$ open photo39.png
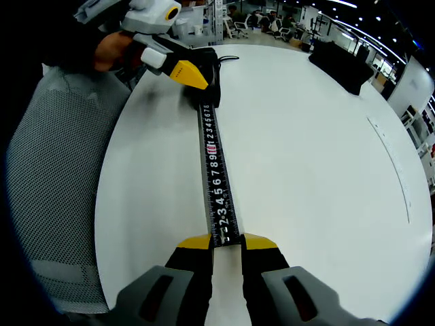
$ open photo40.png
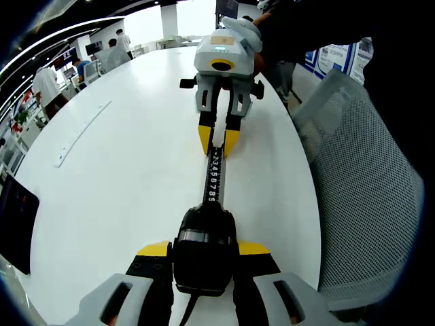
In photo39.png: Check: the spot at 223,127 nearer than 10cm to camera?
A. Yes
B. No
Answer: B
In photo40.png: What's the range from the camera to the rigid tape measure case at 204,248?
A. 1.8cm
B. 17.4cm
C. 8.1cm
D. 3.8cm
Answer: C
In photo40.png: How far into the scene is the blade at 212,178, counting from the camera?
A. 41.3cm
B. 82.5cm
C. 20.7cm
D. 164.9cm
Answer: C
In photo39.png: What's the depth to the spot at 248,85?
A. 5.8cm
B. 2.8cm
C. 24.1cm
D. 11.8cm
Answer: C
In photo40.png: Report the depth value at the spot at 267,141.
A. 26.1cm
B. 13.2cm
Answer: A
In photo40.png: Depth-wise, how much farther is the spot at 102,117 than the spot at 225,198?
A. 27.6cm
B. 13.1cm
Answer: B
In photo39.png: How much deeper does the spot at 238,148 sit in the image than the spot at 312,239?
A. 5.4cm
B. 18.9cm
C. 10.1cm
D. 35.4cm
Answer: A
